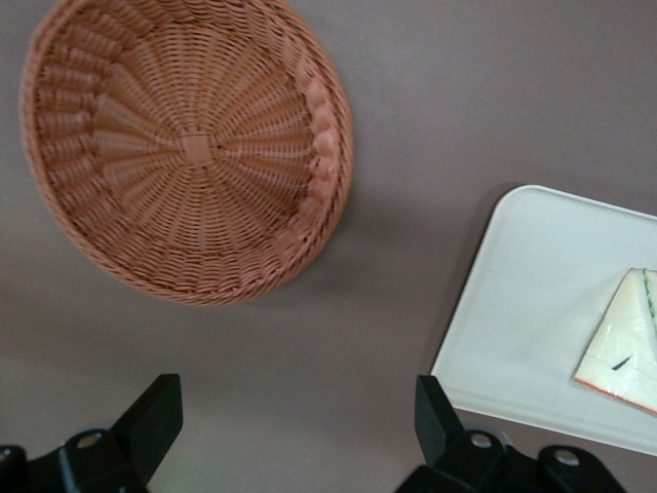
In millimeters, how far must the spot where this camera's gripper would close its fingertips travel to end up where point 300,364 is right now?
320

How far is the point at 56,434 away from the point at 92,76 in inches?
18.08

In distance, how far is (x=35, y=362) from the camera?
49.2 centimetres

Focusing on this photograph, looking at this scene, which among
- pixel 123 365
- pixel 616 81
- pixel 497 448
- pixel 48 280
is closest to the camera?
pixel 497 448

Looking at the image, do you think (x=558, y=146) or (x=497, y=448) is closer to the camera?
(x=497, y=448)

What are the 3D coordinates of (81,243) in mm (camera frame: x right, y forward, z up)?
(-240, 380, 8)

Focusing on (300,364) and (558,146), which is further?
(300,364)

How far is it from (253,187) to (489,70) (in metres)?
0.248

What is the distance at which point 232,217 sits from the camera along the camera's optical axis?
0.410 meters

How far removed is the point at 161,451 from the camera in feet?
0.423

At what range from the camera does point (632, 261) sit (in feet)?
1.349

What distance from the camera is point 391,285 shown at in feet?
1.424

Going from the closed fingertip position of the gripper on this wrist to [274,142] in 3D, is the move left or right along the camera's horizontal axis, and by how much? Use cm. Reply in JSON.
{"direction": "left", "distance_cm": 4.2}

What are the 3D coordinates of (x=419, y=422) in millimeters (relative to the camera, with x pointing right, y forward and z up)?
(30, 137, -59)

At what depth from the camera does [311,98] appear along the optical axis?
35.3 cm

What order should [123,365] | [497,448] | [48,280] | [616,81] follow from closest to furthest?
[497,448] < [616,81] < [48,280] < [123,365]

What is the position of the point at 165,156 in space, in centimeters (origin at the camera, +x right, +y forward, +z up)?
(-16.4, 39.4, 9.5)

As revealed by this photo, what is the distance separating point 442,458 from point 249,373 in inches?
16.30

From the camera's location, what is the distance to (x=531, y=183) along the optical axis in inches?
15.47

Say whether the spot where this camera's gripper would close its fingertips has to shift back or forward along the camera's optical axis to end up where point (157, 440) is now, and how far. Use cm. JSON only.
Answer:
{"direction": "back", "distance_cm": 3.6}

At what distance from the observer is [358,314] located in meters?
0.447

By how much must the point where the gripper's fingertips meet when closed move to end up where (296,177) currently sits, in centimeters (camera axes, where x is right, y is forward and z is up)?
(-2.2, 22.7, 12.5)

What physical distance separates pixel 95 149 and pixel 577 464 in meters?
0.443

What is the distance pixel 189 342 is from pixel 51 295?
0.551ft

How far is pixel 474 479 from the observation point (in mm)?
88

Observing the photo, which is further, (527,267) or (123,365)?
(123,365)

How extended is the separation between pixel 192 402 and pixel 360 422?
212 mm
